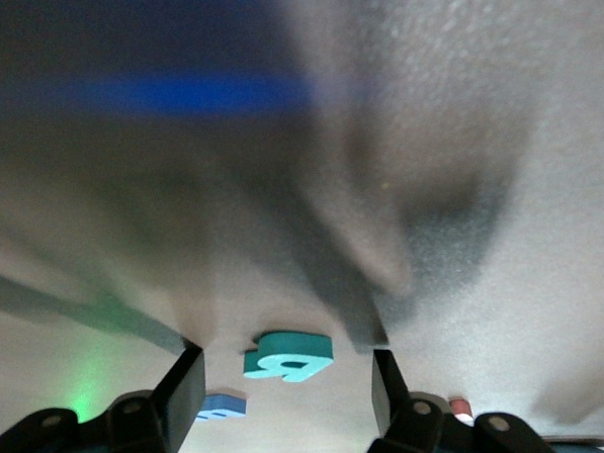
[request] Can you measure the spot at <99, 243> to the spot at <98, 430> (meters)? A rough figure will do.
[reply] 0.06 m
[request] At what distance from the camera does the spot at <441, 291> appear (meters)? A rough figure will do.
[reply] 0.11 m
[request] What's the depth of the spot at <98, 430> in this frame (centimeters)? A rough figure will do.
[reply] 11 cm
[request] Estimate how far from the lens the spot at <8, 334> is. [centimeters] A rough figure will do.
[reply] 13 cm
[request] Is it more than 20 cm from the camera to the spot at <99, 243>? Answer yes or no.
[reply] No
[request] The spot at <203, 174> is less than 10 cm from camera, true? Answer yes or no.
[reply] Yes
